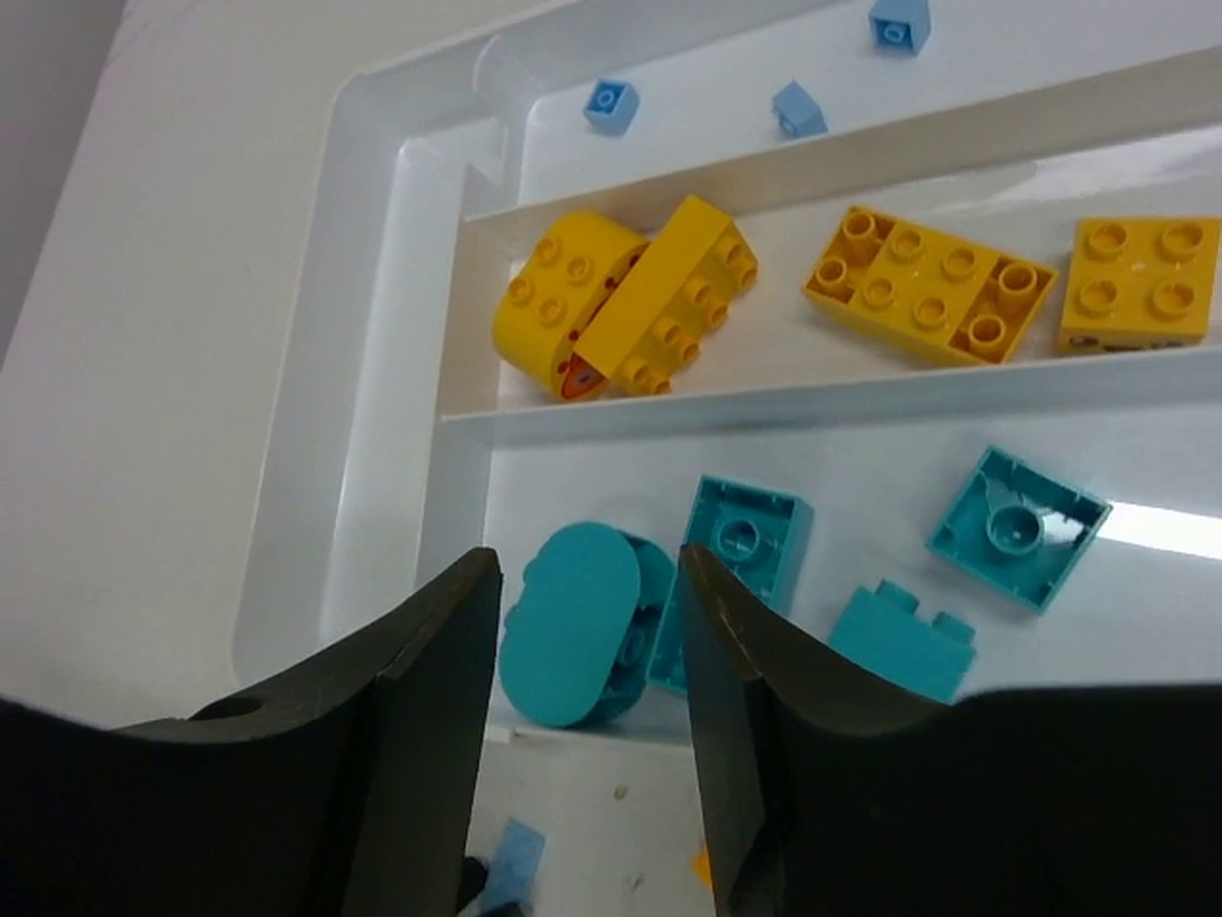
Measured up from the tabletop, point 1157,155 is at 0.0 centimeters.
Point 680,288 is 3.3 centimeters above the tabletop.
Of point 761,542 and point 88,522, point 88,522 is lower.
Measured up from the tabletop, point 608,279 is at 3.7 centimeters.
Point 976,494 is 2.2 centimeters above the tabletop.
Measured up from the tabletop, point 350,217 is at 2.3 centimeters.
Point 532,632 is 3.6 centimeters above the tabletop.
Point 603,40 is 2.1 centimeters above the tabletop.
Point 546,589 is 3.6 centimeters above the tabletop.
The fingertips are 10.6 centimeters off the tabletop.
